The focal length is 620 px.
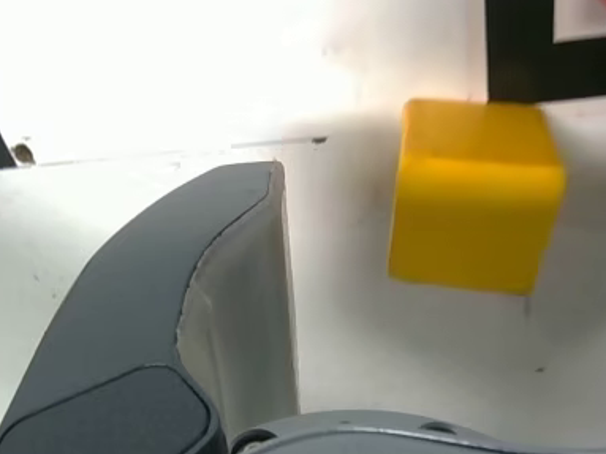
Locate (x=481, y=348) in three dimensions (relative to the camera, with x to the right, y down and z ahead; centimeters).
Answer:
(6.8, 4.7, 23.9)

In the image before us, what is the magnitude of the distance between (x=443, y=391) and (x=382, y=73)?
0.446 ft

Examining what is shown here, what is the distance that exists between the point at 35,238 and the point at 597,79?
0.209m

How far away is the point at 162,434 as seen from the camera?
2.63 inches

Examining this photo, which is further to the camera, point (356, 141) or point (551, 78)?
point (356, 141)

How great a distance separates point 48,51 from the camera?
0.656ft

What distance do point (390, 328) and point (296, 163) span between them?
0.077 meters

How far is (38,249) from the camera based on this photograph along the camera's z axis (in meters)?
0.249

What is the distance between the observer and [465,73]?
7.19 inches

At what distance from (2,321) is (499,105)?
9.10 inches

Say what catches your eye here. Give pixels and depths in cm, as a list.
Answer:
- yellow cube (475,195): 15.1 cm

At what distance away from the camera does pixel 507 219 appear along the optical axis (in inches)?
6.00

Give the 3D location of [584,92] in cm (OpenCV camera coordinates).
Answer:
(8.1, -3.9, 18.0)

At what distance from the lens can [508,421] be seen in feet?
0.844

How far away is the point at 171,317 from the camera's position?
0.267 ft

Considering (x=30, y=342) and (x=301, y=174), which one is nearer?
(x=301, y=174)

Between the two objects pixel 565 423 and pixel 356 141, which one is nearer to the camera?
pixel 356 141

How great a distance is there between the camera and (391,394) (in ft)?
0.852
